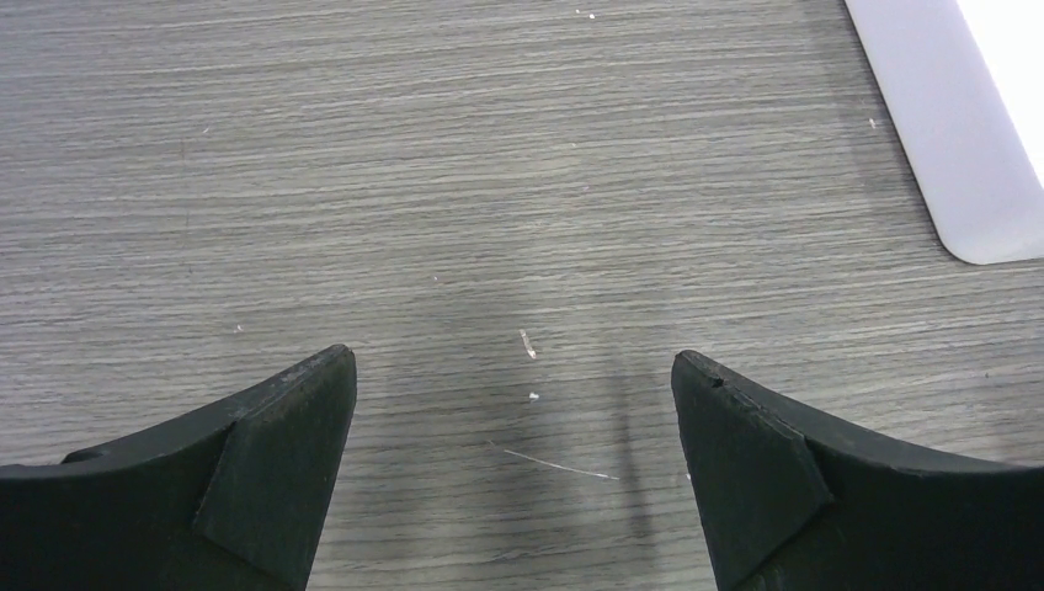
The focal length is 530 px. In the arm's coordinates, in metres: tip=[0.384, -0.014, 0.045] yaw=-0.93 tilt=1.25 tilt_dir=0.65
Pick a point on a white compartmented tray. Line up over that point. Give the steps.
White compartmented tray: at (954, 49)
Spot straight below the gripper: (516, 385)
Offset right in the image ≈ 0.147 m
Offset up in the image ≈ 0.104 m
Image right, in the arm's axes = (cos(yaw), sin(yaw)) = (cos(-0.93), sin(-0.93)) = (0.598, -0.802)
Image up, in the arm's axes = (-sin(yaw), cos(yaw)) = (0.802, 0.598)
Move = offset right · image right + offset up · image up = 0.147 · (0.598, -0.802) + 0.104 · (0.802, 0.598) = (0.171, -0.056) m
Goal = tip + move = (0.384, -0.014) + (0.171, -0.056) = (0.555, -0.070) m
Distance to move = √(0.171² + (-0.056)²) = 0.180 m
Lined up before moving (within 0.02 m)? 0.180 ≥ 0.02, so no
